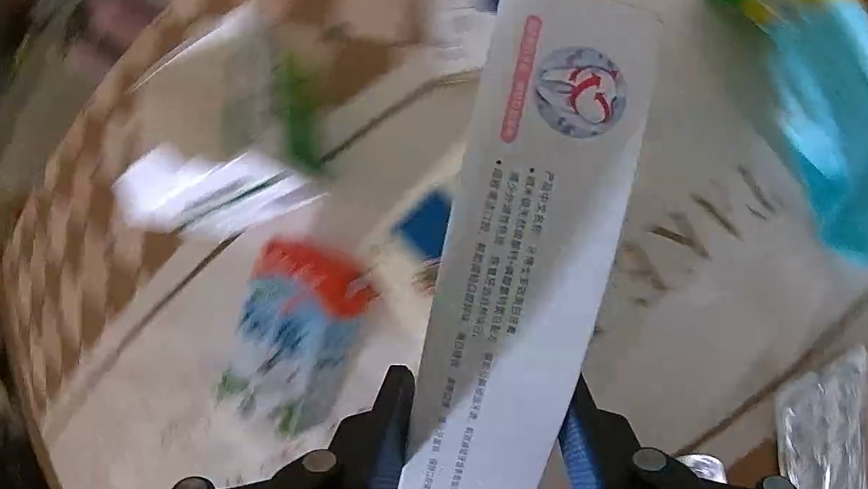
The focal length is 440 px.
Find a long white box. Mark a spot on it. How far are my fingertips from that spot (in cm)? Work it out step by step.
Where the fingertips would meet: pixel (482, 375), depth ≈ 13.1 cm
Long white box: pixel (537, 233), depth ≈ 9.4 cm
Forward = object depth - fingertip depth = 9.4 - 13.1 = -3.7 cm
Right of the fingertips ≈ 1.2 cm
Down from the fingertips ≈ -4.0 cm
Straight-line distance = √(forward² + right² + down²) = √((-3.7)² + 1.2² + (-4.0)²) = 5.6 cm
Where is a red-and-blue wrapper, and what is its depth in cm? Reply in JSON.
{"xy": [302, 305], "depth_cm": 21.6}
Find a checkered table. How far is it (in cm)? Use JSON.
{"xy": [204, 10], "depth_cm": 28.3}
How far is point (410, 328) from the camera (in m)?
0.23
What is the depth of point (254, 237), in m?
0.25
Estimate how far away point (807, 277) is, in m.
0.20
